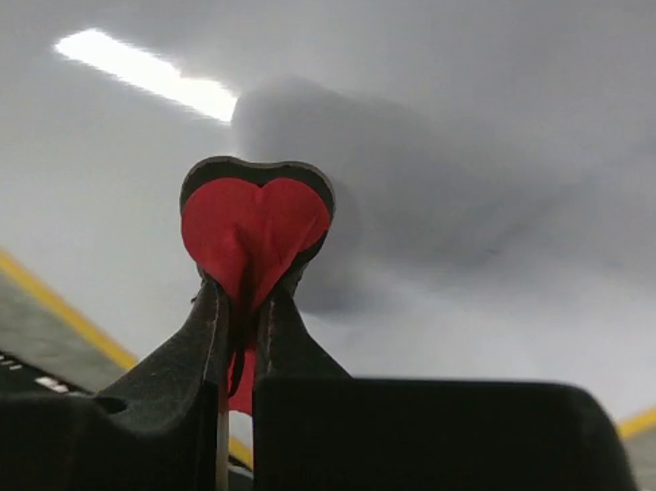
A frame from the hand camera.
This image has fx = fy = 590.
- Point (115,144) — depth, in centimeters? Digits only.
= 17.0
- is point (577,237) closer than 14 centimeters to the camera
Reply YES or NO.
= NO
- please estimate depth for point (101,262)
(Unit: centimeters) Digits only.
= 19.2
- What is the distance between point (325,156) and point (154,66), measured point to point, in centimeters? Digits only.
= 5.4
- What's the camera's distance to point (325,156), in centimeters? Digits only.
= 16.8
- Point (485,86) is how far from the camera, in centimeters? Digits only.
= 15.6
